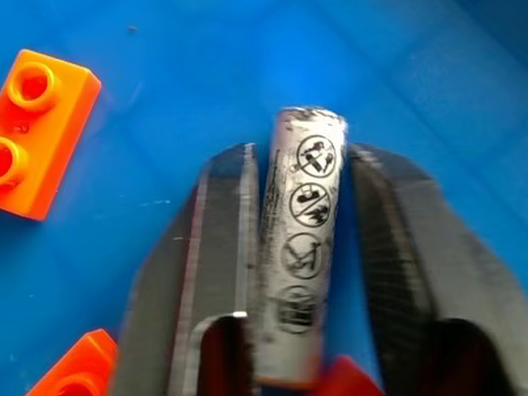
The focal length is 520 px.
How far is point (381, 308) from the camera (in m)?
0.072
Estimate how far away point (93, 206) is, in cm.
10.4
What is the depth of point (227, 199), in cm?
7.7
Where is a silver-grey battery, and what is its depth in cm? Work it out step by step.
Location: (299, 228)
Edge pixels: (281, 386), (312, 107)
Size in the image = sqrt((312 - 281)^2 + (386 - 107)^2) = 281 px
Actual size ≈ 4.9 cm
Depth = focal length * actual size / size in the image = 520 * 4.9 / 281 = 9.1 cm
